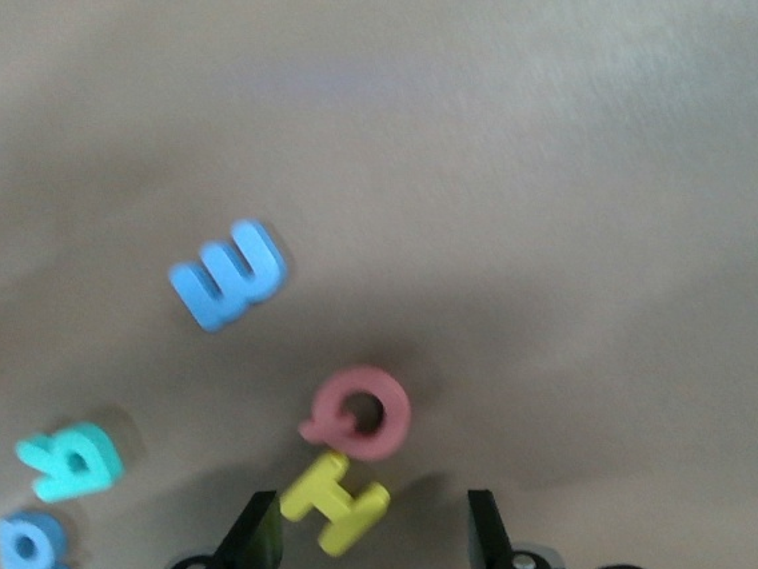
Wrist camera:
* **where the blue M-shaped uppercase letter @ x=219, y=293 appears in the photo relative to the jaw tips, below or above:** Above.
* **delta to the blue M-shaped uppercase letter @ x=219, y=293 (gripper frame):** 2.1 inches to the left, 2.7 inches up, 0.9 inches forward.
